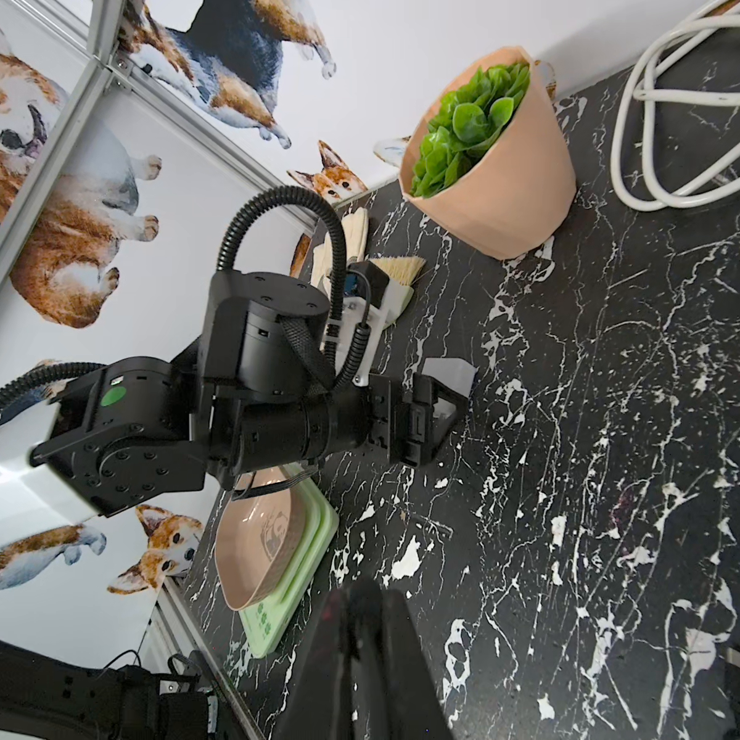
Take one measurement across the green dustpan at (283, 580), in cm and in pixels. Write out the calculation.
Actual span ~ 19.1 cm
Endpoints: (251, 653), (322, 494)
Span in the image = sqrt((322 - 251)**2 + (653 - 494)**2) = 174 px
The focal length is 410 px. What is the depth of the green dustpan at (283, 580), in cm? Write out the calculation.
Distance from the camera = focal length * actual span / span in the image = 410 * 19.1 / 174 = 45.0 cm
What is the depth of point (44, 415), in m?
0.230
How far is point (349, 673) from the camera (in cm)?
6.8
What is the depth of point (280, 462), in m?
0.254
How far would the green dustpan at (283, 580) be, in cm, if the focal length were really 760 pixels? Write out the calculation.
Distance from the camera = focal length * actual span / span in the image = 760 * 19.1 / 174 = 83.4 cm
